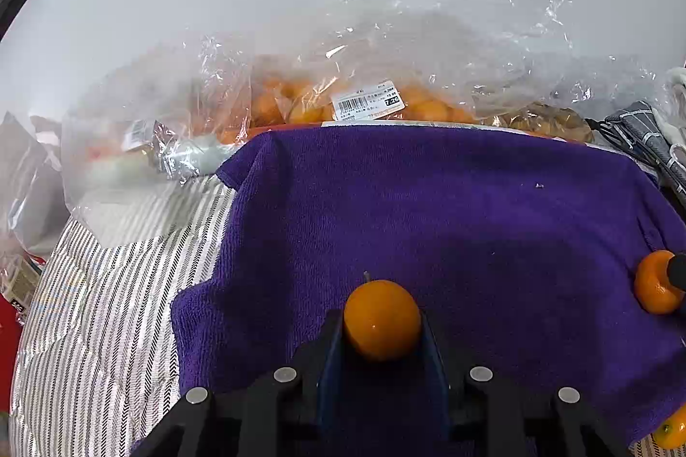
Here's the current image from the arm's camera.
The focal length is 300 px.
The small smooth orange fruit at (382, 318) narrower than 0.01 m? Return a boolean.
=> false
To place the purple towel at (519, 241) at the small smooth orange fruit at (382, 318), which direction across the image would it travel, left or right?
=> left
Measured from the camera, is the purple towel at (519, 241) farther or closer than the small smooth orange fruit at (382, 318)?
=> farther
With respect to the image's vertical axis, is the purple towel at (519, 241) displaced down or up from the small smooth orange fruit at (382, 318)?
=> up
